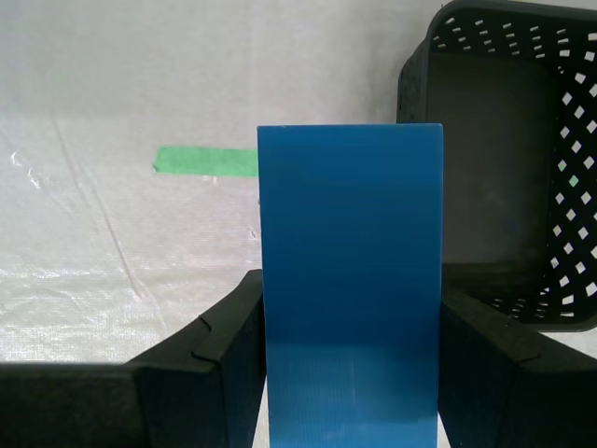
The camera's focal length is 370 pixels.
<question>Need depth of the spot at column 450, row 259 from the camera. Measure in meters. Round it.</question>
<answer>0.27 m.</answer>
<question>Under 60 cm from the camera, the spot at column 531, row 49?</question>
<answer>Yes.</answer>
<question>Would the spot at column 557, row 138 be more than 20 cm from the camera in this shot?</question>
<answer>Yes.</answer>
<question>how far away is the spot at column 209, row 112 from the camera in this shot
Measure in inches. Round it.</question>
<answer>10 in.</answer>
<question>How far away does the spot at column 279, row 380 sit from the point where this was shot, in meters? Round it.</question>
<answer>0.08 m.</answer>
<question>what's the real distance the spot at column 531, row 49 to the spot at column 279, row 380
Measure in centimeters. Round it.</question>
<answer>28 cm.</answer>
